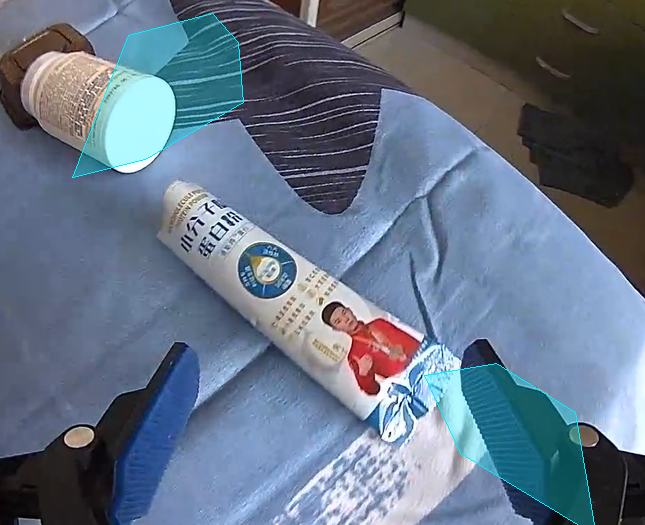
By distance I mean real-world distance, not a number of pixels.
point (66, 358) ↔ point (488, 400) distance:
0.142 meters
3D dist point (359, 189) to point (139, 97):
0.104 meters
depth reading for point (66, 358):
0.137 meters
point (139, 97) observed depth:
0.165 meters
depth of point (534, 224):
0.163 meters
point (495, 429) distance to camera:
0.090 meters
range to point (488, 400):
0.095 meters
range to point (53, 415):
0.126 meters
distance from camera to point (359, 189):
0.174 meters
